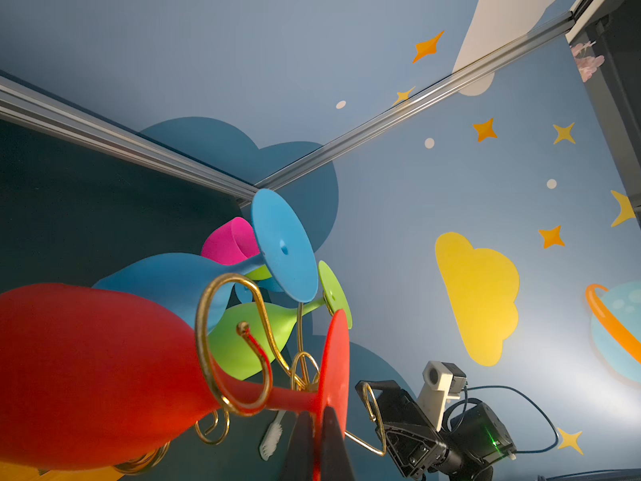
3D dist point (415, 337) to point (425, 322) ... 1.9 in
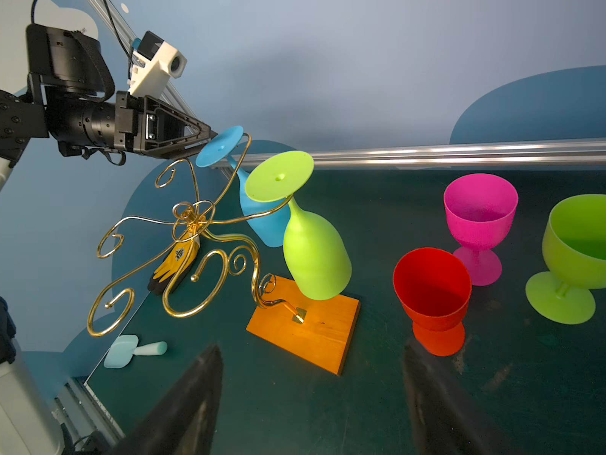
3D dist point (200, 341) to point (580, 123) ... 33.2 in
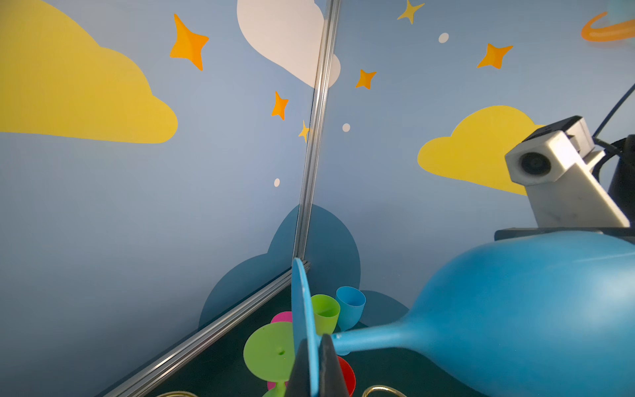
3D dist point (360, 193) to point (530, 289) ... 25.5 in
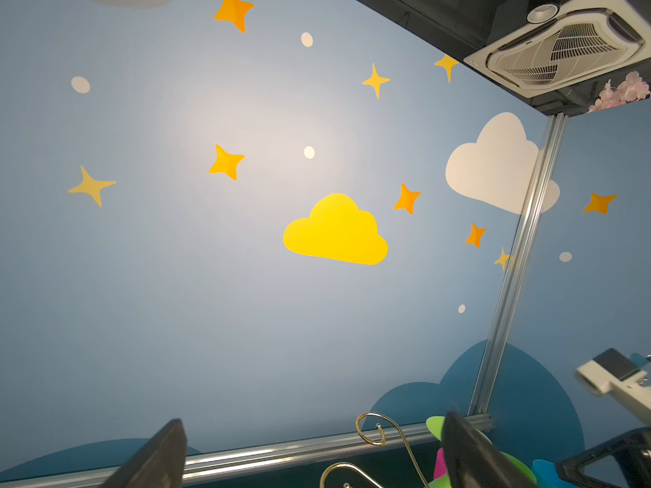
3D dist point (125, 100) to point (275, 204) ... 10.5 in
